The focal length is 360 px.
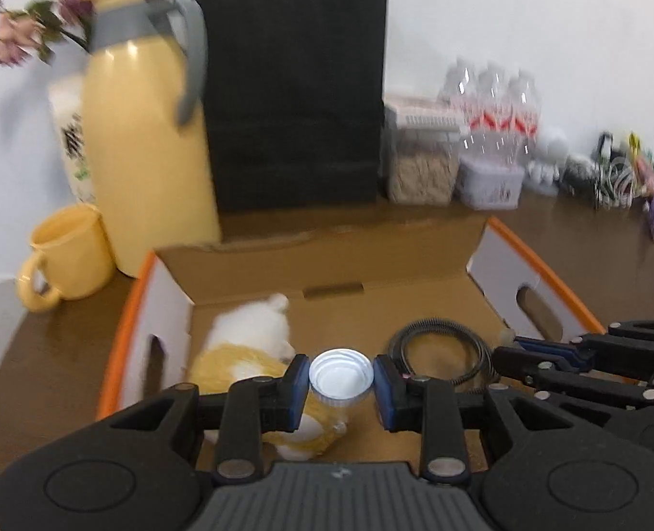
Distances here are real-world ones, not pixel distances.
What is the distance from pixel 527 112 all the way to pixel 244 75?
472mm

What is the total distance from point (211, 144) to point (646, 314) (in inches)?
24.06

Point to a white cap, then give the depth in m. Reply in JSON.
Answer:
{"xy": [341, 377], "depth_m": 0.133}

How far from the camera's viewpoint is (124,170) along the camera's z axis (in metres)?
0.30

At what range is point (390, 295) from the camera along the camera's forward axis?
1.140ft

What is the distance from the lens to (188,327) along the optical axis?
0.30 meters

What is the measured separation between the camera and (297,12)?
1.193 feet

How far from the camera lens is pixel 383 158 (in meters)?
0.51

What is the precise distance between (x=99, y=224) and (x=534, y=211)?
0.63 m

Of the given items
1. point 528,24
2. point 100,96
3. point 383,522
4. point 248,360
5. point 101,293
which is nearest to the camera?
point 383,522

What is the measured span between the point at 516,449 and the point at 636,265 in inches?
21.85

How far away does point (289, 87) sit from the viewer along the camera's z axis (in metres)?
0.42

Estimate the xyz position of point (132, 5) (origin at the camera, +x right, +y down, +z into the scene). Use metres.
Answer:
(-0.184, -0.243, 0.232)

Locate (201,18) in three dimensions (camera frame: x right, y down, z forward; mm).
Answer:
(-110, -212, 240)

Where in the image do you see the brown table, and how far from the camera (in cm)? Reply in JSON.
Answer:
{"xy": [584, 253], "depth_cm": 42.5}

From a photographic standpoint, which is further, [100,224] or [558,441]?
[100,224]

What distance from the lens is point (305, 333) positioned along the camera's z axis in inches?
12.12

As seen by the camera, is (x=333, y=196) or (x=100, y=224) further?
(x=333, y=196)

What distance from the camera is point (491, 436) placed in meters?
0.08
